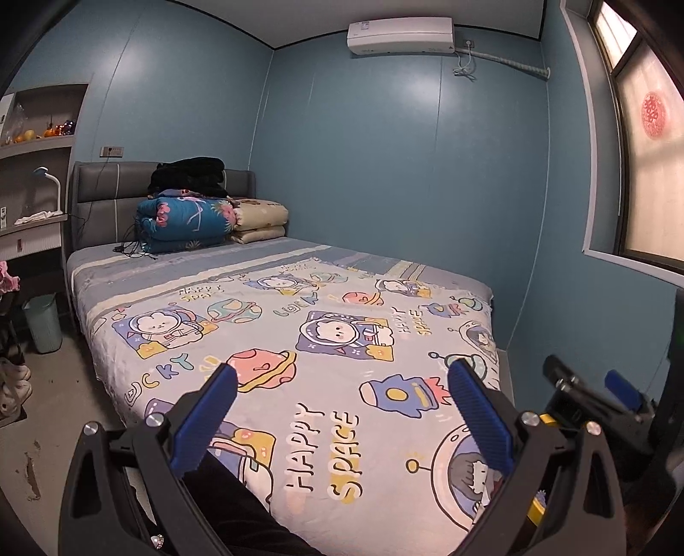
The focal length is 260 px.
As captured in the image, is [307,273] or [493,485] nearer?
[493,485]

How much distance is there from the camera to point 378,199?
6.361ft

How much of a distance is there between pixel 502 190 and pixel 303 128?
1788mm

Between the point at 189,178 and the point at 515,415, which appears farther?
the point at 189,178

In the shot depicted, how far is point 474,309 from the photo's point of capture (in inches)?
40.85

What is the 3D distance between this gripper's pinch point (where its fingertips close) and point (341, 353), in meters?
0.523

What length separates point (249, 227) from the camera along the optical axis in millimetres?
1865

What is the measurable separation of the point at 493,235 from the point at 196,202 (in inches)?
78.40

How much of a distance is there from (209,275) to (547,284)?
5.734 ft

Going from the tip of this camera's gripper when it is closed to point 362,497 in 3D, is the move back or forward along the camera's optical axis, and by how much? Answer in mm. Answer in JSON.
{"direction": "forward", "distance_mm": 138}

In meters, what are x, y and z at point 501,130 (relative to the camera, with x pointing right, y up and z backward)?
(1.138, 1.146, -1.363)

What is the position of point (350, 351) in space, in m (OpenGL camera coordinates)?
(0.020, -0.152, -0.649)

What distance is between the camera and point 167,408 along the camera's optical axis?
34.4 cm

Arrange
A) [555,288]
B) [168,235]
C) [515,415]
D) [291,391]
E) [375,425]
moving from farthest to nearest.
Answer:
1. [168,235]
2. [555,288]
3. [291,391]
4. [375,425]
5. [515,415]

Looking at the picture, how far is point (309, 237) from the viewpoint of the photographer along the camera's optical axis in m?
2.297

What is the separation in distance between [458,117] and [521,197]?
740 millimetres

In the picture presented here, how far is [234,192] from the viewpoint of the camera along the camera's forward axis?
90.30 inches

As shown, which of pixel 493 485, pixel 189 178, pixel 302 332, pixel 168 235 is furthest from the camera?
pixel 189 178

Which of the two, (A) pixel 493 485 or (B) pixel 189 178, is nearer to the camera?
(A) pixel 493 485

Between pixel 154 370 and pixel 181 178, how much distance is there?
1438 millimetres

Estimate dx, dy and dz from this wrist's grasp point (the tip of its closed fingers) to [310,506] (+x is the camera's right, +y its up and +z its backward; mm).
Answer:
(-41, -237, -117)

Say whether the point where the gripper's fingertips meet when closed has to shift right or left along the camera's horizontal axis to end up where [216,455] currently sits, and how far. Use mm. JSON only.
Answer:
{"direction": "left", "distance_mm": 181}

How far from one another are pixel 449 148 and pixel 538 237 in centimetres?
89.7

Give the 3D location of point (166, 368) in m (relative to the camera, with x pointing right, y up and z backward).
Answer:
(-0.365, -0.162, -0.441)

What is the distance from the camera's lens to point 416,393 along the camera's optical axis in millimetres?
508

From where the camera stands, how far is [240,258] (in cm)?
144.1

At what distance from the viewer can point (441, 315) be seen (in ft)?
3.053
